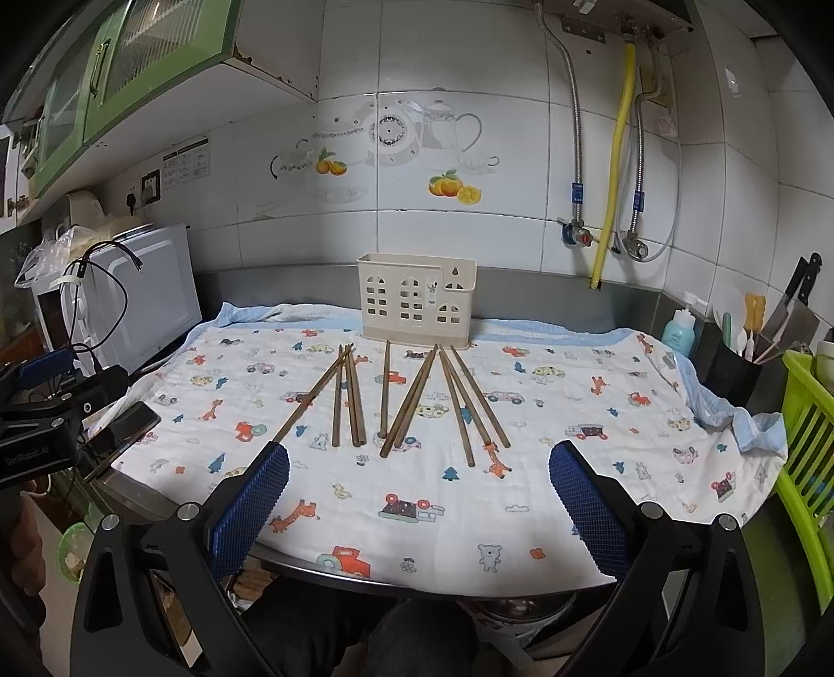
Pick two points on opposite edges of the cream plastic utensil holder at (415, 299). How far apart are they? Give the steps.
Physical span ≈ 18.8 cm
Opposite edges: (360, 296), (471, 304)
Span in pixels = √((471 - 360)² + (304 - 296)²) = 111 px
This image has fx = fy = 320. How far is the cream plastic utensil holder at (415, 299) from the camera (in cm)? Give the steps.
Distance = focal length · physical span / span in pixels = 320 · 18.8 / 111 = 54.2 cm
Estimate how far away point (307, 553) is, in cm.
22.2
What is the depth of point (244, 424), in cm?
36.2
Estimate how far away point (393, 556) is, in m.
0.23
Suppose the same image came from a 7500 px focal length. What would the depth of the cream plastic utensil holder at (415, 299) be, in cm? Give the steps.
Distance = focal length · physical span / span in pixels = 7500 · 18.8 / 111 = 1270.3 cm
